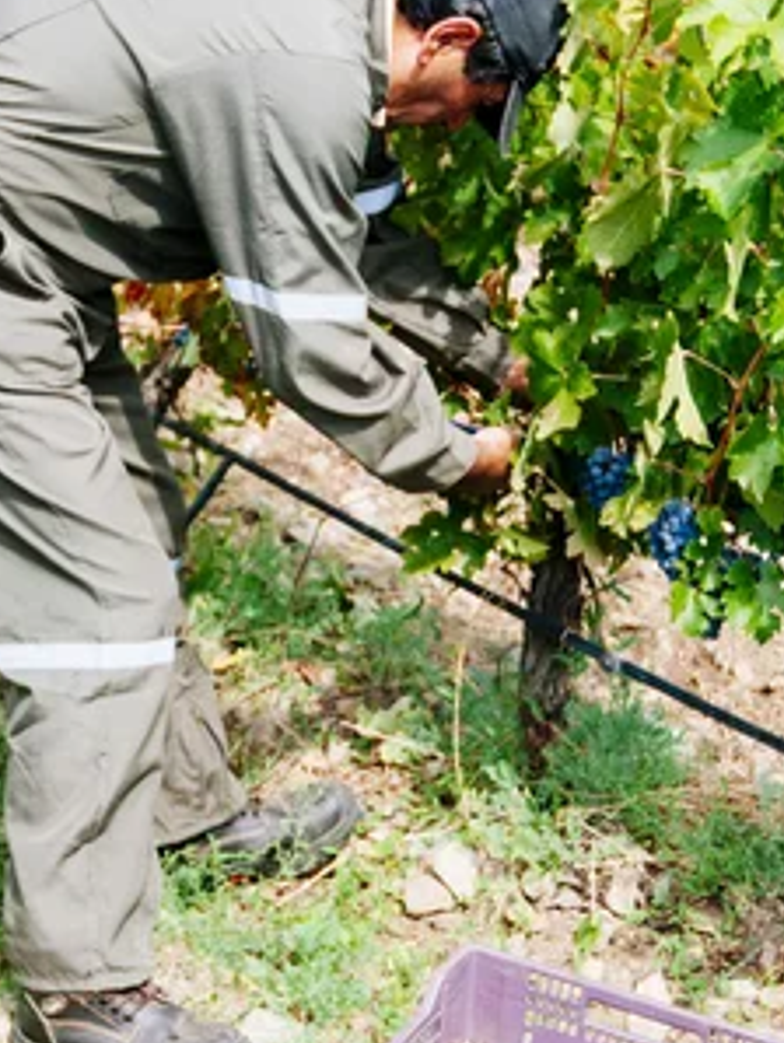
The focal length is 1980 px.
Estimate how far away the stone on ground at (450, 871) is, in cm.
384.2
